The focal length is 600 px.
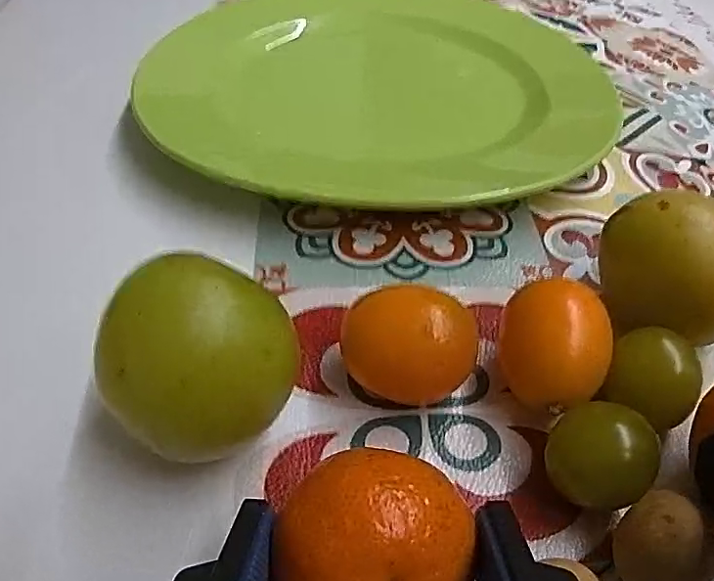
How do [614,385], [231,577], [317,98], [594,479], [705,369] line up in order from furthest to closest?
[317,98]
[705,369]
[614,385]
[594,479]
[231,577]

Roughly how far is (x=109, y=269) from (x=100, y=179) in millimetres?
56

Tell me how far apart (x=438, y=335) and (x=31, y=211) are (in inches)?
6.71

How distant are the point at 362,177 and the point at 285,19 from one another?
0.157 m

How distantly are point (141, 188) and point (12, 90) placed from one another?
154 mm

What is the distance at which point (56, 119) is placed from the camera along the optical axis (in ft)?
0.864

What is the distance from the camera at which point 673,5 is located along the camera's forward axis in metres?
0.442

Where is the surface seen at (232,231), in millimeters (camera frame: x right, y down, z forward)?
(-43, -21, 205)

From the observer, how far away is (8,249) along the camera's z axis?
20.0cm

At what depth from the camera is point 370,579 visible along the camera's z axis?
0.312 ft

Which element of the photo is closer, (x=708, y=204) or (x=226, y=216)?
(x=708, y=204)

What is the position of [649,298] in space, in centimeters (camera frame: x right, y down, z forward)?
(8.1, 0.1, 15.3)

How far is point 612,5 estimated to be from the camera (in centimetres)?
40.8

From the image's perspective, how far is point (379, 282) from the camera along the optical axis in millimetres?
190

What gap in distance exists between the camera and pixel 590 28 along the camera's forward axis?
361mm

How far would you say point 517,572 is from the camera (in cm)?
8.7

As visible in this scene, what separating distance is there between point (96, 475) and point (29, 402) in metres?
0.035

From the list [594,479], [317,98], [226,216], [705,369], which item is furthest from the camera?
[317,98]

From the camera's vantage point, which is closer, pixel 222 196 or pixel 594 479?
pixel 594 479

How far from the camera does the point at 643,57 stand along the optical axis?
0.338 metres

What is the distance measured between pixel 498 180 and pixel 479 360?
0.215 feet

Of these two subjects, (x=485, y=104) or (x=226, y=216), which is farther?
(x=485, y=104)

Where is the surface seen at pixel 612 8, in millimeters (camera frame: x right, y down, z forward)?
(194, -225, 402)
